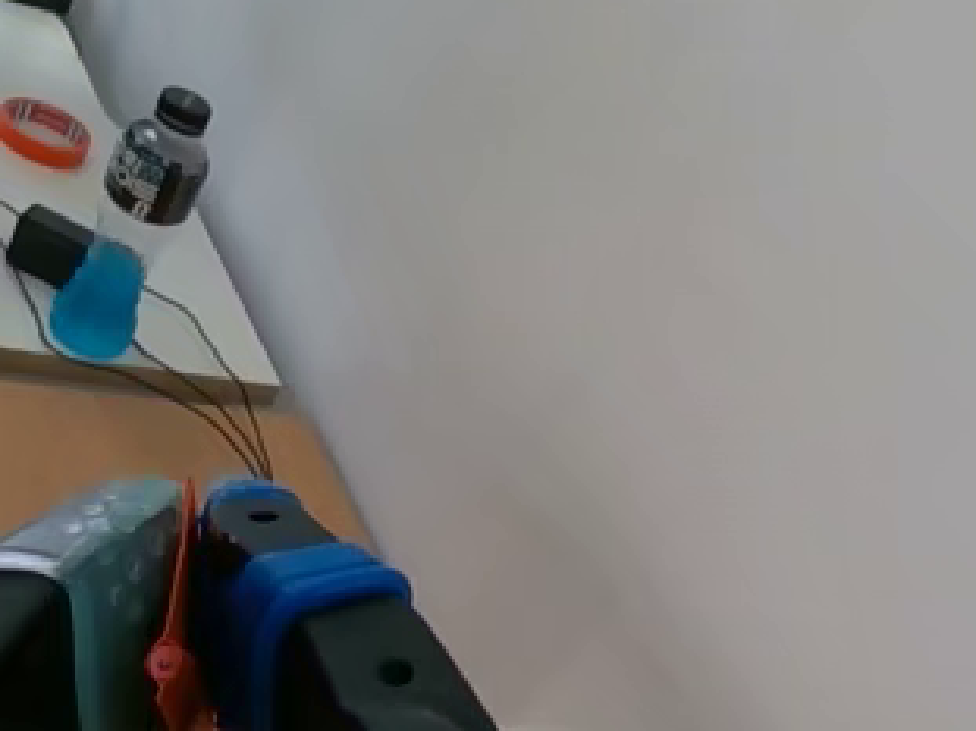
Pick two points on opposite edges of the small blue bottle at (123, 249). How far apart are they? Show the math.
Actual span: about 23.0 cm
Edges: (78, 356), (191, 91)
Span in the image = sqrt((191 - 78)^2 + (356 - 91)^2) = 288 px
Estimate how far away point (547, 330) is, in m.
0.85
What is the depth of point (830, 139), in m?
0.67
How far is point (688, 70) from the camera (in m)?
0.75
